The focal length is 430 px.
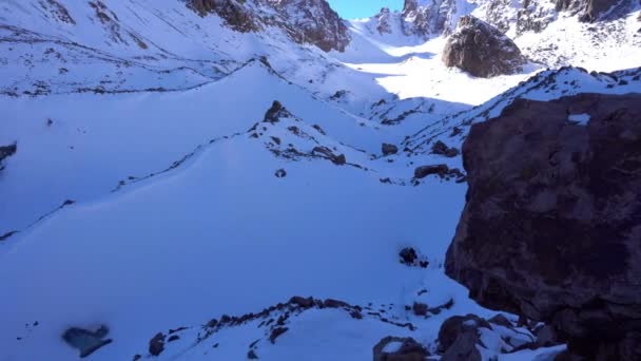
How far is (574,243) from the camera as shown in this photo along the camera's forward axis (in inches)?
152

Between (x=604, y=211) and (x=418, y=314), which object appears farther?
(x=418, y=314)

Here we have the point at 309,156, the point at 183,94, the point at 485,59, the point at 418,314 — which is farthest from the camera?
the point at 485,59

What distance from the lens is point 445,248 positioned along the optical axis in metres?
11.8

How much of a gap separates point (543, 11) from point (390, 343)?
68.2 meters

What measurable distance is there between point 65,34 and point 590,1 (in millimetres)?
56768

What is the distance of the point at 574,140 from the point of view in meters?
4.26

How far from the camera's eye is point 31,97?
59.2 feet

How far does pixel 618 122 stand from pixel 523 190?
3.47 feet

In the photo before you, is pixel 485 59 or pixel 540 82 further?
pixel 485 59

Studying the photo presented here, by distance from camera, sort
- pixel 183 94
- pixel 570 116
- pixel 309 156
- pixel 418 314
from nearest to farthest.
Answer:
pixel 570 116
pixel 418 314
pixel 309 156
pixel 183 94

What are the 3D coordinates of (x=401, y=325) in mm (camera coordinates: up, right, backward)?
(-2524, 1404, -7465)

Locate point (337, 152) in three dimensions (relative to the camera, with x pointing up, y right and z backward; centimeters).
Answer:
(137, 85, -2095)

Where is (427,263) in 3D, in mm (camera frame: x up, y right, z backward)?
(-2197, 2841, -11383)

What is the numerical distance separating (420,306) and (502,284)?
490 centimetres

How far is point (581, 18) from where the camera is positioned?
5284 centimetres

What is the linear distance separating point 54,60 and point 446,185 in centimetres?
2466

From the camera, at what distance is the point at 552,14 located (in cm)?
5841

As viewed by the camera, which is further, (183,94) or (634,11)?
(634,11)

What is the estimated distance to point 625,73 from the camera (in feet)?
75.5

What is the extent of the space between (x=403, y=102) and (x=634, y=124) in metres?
42.4

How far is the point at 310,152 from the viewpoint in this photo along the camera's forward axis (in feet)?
60.1

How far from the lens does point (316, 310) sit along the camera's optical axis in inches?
283
